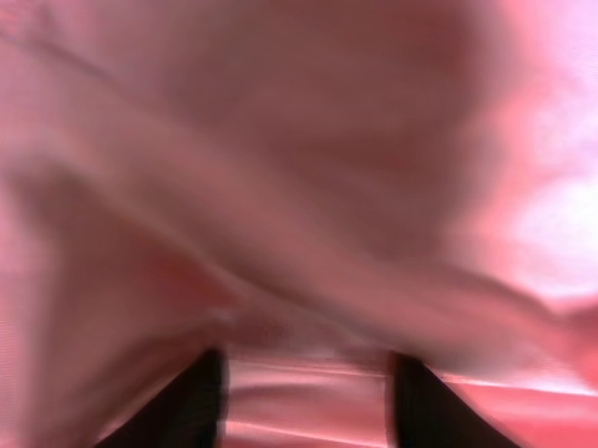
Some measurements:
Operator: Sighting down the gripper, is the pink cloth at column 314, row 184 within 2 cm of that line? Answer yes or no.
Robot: No.
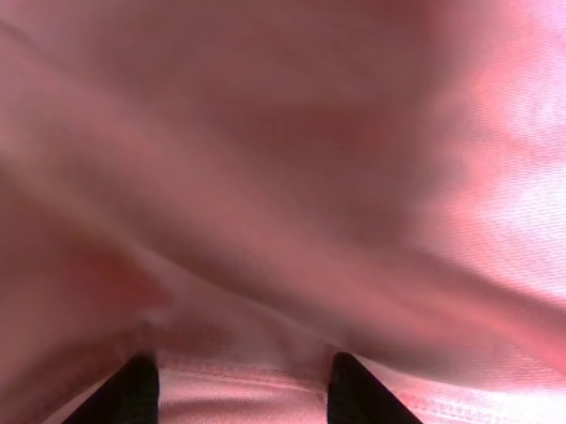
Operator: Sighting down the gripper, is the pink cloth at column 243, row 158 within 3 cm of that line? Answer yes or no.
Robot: No.
